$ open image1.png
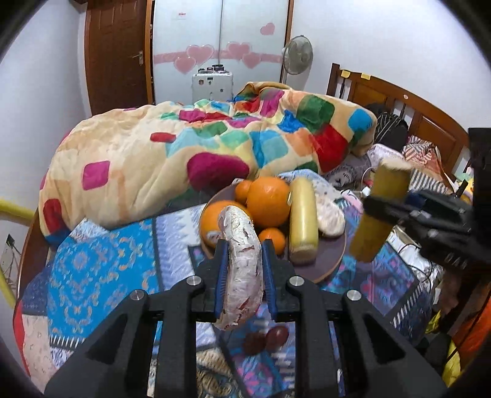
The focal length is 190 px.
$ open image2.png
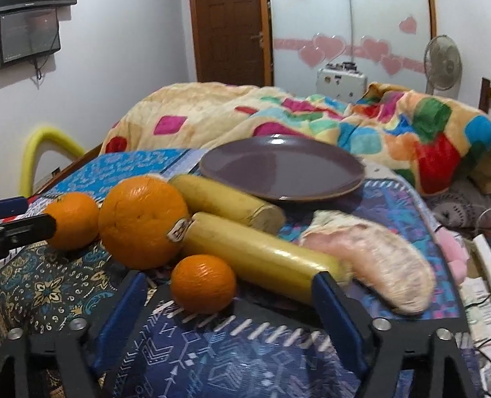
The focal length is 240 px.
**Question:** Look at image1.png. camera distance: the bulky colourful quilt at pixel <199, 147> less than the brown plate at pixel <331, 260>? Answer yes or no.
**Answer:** no

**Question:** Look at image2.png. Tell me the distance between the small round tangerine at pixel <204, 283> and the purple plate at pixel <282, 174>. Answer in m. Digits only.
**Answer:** 0.192

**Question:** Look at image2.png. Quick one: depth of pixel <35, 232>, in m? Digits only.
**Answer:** 0.119

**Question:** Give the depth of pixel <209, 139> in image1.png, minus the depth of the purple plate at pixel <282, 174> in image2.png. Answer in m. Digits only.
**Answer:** 0.270

